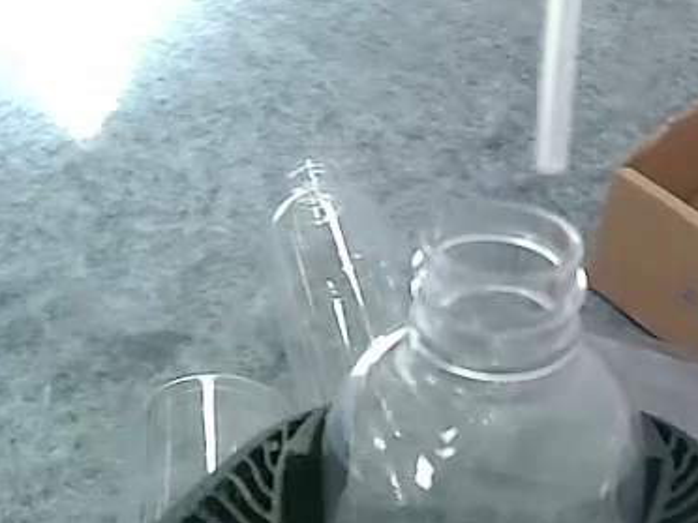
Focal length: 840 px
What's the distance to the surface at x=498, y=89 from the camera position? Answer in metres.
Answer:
0.373 metres
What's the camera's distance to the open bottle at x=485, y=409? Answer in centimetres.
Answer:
11.0 centimetres
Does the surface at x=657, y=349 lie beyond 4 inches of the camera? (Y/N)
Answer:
Y
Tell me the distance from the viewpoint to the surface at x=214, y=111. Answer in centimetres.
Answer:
35.2 centimetres
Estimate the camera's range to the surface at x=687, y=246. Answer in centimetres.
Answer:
24.3 centimetres
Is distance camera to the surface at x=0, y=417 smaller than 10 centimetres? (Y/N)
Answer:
N
